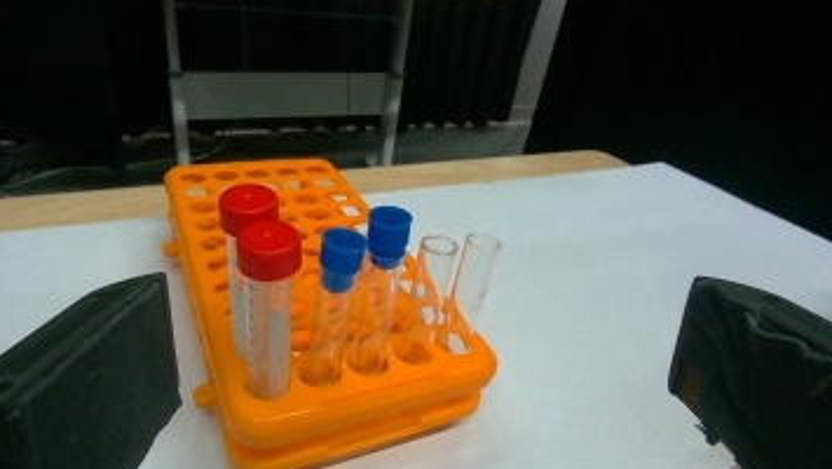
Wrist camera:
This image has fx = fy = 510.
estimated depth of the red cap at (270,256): 16.0 centimetres.
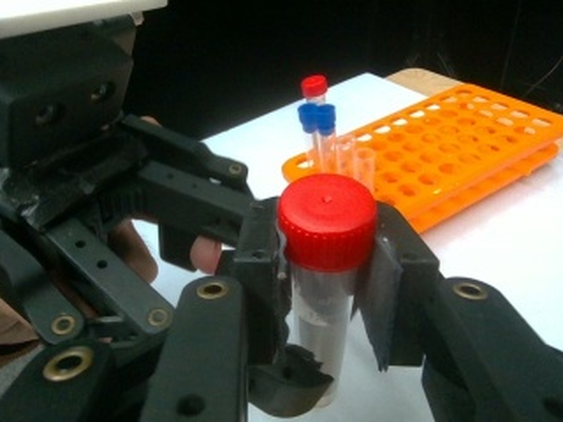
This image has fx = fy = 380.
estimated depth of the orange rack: 34.9 centimetres.
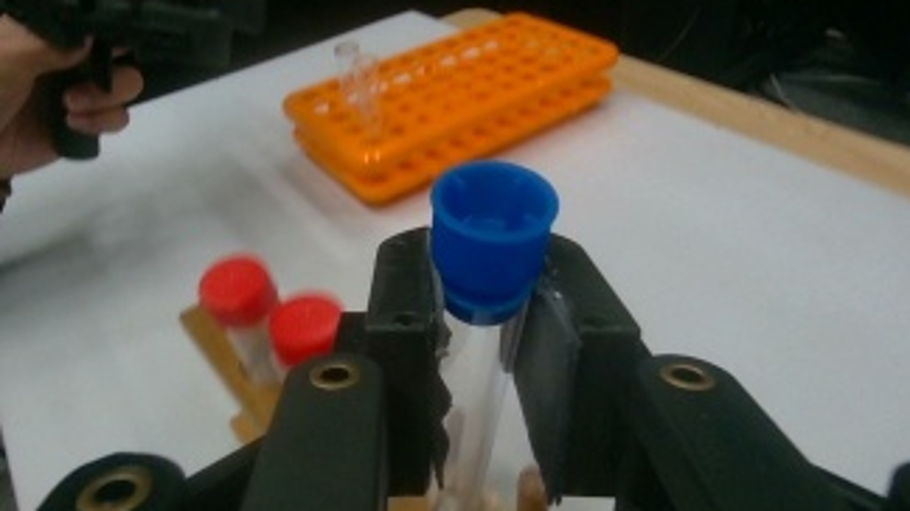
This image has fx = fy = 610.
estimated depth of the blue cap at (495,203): 8.7 centimetres.
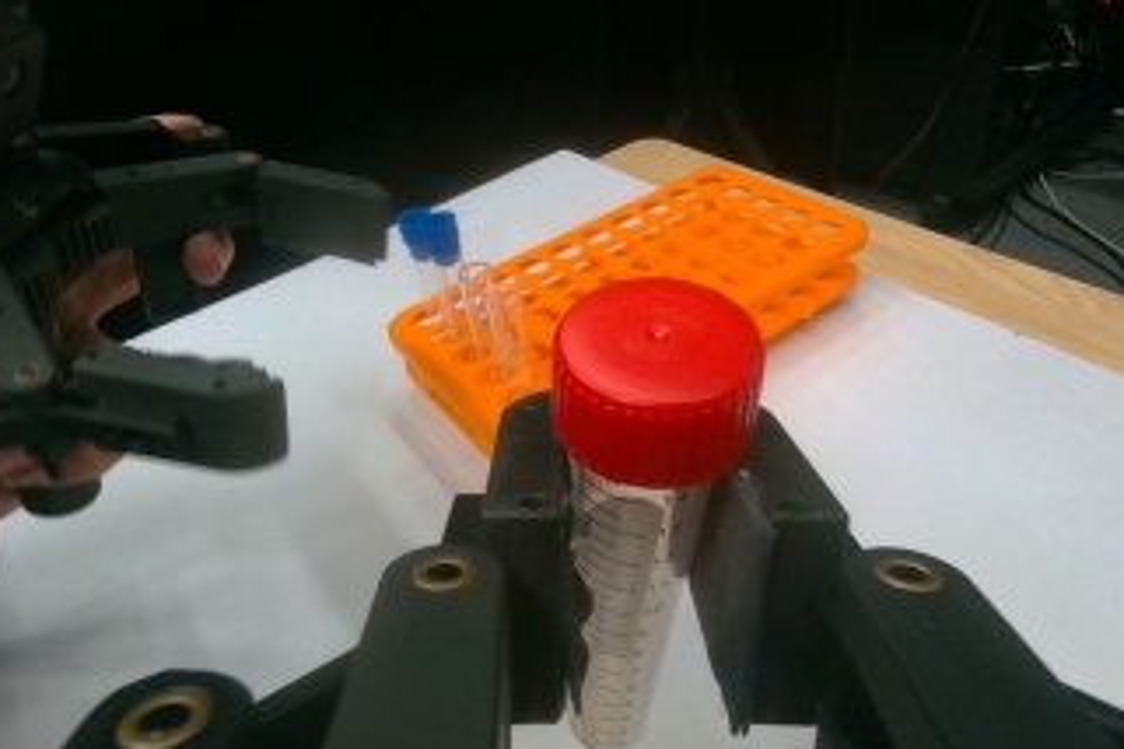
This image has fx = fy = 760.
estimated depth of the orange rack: 42.1 centimetres.
